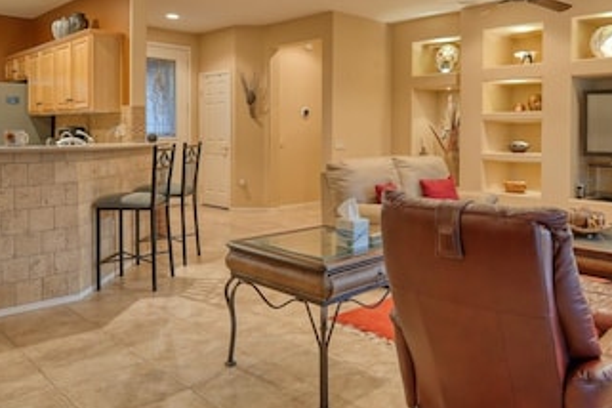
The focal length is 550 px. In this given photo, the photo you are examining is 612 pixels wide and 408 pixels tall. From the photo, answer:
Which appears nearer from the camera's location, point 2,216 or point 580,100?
point 2,216

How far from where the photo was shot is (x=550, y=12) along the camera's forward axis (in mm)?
5449

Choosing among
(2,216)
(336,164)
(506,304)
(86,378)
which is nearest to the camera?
(506,304)

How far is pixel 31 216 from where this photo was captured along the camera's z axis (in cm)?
381

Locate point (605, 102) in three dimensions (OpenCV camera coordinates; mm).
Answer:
(3106, -1059, 5346)

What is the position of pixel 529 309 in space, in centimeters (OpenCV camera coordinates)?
(57, 26, 138)

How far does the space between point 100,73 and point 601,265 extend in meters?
4.65

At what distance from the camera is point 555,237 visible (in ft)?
4.35

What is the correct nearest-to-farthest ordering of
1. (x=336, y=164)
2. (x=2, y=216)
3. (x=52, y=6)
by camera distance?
(x=2, y=216) → (x=336, y=164) → (x=52, y=6)

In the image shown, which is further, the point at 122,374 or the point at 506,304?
the point at 122,374

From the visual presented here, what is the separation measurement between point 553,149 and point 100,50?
477 cm

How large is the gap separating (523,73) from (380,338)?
3946mm

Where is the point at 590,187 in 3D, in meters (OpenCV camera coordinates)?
(3.10, -0.19, 5.73)

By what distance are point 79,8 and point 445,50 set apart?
459 centimetres

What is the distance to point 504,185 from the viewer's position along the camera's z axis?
6492 mm

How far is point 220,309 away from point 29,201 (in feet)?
4.78

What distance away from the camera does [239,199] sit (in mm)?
8146

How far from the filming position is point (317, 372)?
2.81 meters

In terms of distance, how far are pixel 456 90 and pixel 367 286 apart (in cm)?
542

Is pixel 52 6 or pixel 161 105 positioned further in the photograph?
pixel 161 105

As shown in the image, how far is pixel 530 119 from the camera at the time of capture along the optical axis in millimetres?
5880

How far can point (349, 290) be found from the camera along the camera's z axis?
2.40 metres

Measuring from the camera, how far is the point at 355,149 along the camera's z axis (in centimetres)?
734
